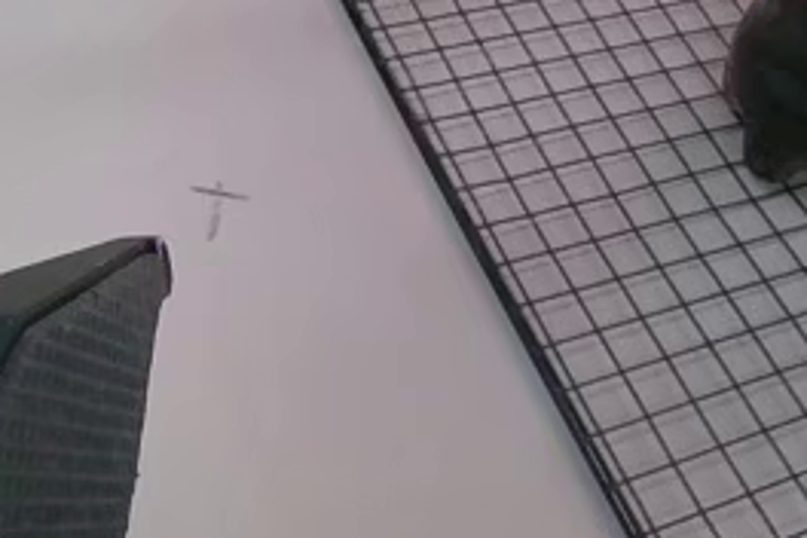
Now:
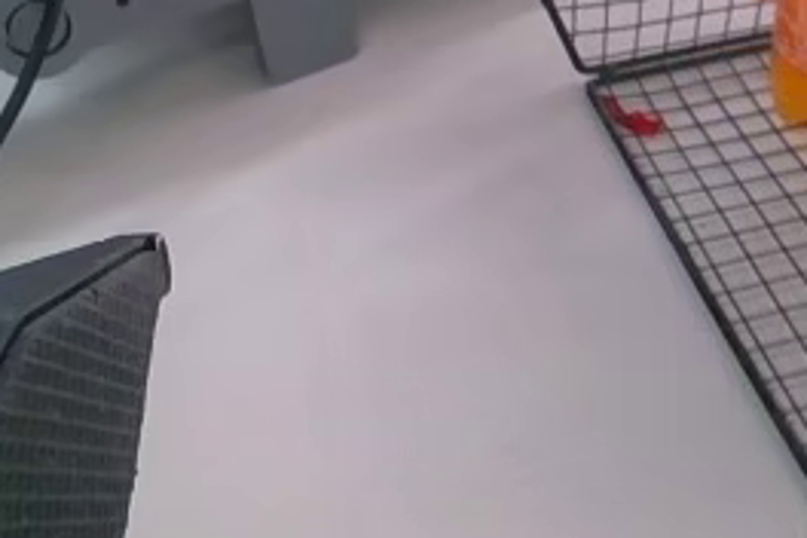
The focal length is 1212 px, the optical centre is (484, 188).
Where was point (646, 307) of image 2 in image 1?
out of view
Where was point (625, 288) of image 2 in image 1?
out of view
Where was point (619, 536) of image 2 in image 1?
[198, 137]
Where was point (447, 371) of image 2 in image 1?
out of view
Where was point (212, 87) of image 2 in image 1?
out of view
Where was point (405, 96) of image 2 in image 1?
out of view
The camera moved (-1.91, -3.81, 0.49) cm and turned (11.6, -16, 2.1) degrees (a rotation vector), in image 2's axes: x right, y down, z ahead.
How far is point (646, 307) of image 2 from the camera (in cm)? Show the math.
Match in image 1: out of view, so can't triangulate
Estimated depth: about 37.7 cm
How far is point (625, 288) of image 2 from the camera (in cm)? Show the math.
Match in image 1: out of view, so can't triangulate
Estimated depth: about 38.5 cm
